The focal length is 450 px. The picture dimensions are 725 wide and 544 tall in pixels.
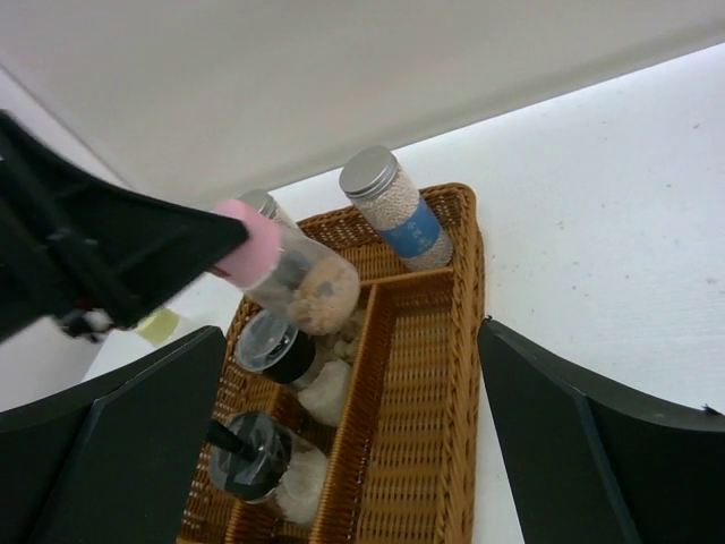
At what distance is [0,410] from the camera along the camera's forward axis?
0.70 meters

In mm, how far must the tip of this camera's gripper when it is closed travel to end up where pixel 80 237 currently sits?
131

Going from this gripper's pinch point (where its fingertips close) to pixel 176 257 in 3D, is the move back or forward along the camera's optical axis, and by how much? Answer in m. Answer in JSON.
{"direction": "forward", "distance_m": 0.081}

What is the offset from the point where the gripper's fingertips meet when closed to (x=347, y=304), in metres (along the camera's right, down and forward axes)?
(-0.008, 0.001, 0.176)

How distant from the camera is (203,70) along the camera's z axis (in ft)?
2.30

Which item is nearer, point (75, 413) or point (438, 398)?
point (75, 413)

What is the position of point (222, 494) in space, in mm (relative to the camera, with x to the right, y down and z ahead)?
(-145, 224, 453)

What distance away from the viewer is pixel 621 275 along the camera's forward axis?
1.329ft

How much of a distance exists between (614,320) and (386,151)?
0.823 ft

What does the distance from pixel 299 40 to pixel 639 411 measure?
0.68 meters

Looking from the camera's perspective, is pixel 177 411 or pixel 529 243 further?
pixel 529 243

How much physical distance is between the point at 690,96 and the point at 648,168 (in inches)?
4.65

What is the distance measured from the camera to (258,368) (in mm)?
351

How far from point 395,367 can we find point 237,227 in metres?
0.25

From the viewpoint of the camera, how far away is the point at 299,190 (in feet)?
2.58

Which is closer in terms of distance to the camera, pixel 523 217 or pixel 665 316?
pixel 665 316

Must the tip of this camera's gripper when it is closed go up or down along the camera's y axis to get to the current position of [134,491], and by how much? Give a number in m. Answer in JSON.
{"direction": "down", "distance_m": 0.026}

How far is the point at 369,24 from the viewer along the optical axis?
0.60 m

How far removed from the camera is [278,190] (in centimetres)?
82.2

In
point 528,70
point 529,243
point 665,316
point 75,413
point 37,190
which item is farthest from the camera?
point 528,70

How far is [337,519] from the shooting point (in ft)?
1.14

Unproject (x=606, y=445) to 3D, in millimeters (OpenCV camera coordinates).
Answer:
(38, 27, 69)

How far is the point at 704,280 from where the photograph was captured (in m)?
0.37

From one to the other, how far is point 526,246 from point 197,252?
35.5cm

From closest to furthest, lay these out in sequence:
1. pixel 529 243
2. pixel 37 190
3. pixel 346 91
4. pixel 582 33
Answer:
pixel 37 190 < pixel 529 243 < pixel 582 33 < pixel 346 91

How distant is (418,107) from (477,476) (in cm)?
54.0

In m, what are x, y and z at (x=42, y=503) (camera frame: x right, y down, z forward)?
(-0.049, 0.034, 0.066)
